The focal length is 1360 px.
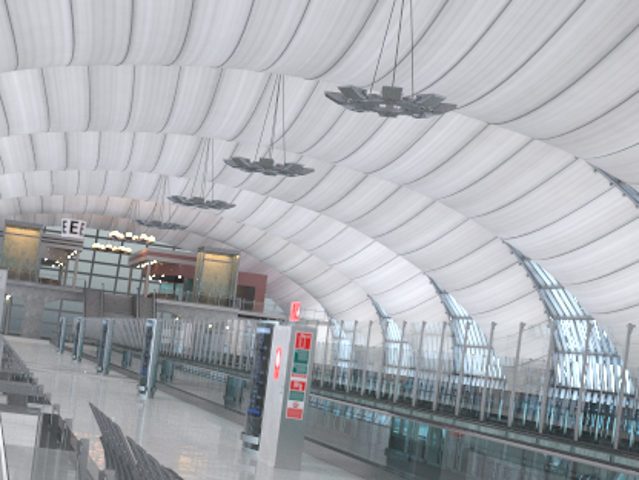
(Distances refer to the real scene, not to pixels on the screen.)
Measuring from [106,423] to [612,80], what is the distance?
41.4 meters

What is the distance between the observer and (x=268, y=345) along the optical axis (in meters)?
18.9

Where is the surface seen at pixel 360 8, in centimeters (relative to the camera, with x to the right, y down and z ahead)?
(129, -758, 4580)

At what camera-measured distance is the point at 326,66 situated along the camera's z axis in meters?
50.3

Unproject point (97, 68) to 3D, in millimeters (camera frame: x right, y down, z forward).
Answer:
(-9964, -7675, 60998)

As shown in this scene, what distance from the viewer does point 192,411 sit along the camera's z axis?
1120 inches

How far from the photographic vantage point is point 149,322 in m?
32.4

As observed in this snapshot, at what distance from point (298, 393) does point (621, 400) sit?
4.44 m

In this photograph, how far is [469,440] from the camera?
1430 centimetres

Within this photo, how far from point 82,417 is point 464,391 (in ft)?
21.7

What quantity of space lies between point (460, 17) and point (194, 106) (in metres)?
21.4

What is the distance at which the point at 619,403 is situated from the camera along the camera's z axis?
570 inches

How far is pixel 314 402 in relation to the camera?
20.9 meters

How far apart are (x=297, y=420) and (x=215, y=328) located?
22.5m

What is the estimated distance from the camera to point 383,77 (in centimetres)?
5089

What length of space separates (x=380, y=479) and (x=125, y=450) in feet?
28.9

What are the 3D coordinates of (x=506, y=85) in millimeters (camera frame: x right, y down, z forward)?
(6547, -5431, 49652)

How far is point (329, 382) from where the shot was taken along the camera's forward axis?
26.2m
